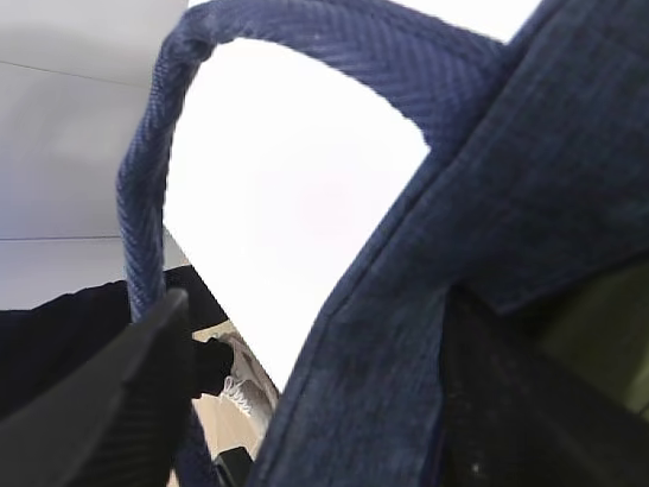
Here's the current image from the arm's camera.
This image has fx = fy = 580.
depth of the spot at <253, 248> - 49.5 centimeters.
the spot at <347, 254> depth from viewpoint - 41.4 centimeters.
the spot at <573, 10> depth - 7.8 centimeters.
the spot at <483, 152> camera range - 8.3 centimeters.
the spot at <597, 146> z-depth - 8.8 centimeters.
line length the spot at <253, 248> to the spot at <347, 254> - 11.2 centimeters.
